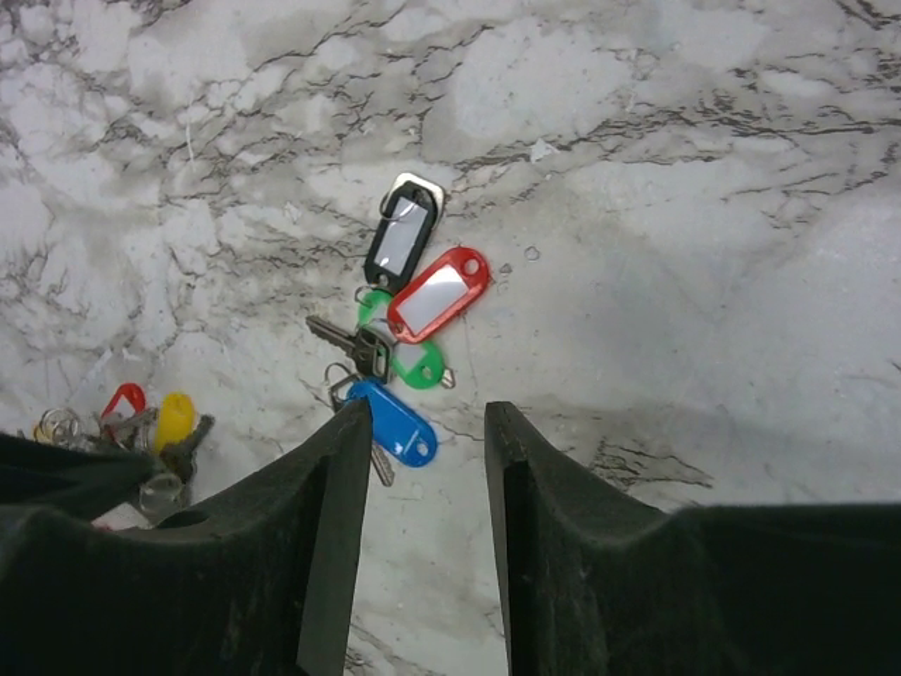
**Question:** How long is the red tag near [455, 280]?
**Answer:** approximately 0.048 m

